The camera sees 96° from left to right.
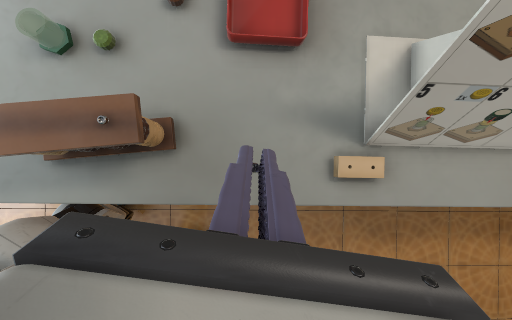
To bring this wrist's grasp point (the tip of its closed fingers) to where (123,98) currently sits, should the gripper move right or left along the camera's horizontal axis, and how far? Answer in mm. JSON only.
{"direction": "left", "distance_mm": 138}

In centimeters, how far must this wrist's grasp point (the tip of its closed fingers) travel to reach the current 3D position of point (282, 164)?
19.5

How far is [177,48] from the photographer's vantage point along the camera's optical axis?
38.6 cm

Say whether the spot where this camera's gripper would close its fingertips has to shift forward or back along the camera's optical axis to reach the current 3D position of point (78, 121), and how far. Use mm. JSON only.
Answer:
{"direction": "forward", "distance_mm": 29}

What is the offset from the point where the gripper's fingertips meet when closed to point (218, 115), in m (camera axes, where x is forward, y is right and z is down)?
(0.182, -0.063, -0.075)

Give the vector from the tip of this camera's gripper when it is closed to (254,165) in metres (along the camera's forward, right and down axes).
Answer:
(0.002, -0.001, 0.005)

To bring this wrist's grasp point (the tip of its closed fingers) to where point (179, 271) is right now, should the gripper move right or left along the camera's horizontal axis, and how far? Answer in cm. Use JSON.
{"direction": "left", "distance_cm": 2.0}

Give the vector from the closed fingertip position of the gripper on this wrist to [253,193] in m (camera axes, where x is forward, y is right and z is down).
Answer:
(0.186, -0.004, 0.058)

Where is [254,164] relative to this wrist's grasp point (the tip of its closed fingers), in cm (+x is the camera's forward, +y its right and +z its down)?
(-0.2, -0.1, 0.4)

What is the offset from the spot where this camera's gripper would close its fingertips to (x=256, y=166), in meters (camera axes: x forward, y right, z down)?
(0.000, 0.000, 0.006)

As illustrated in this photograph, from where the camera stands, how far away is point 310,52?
401 millimetres

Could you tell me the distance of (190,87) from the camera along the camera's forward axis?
0.387m

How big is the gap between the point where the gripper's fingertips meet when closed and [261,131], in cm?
19.3

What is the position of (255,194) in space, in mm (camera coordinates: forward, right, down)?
(394, -1, 59)

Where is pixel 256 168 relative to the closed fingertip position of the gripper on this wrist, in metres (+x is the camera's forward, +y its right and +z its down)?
(0.000, 0.000, 0.008)

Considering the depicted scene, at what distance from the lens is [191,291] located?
2.19 inches

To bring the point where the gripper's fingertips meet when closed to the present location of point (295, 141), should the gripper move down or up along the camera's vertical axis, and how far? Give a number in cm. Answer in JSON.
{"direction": "up", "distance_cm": 3.2}
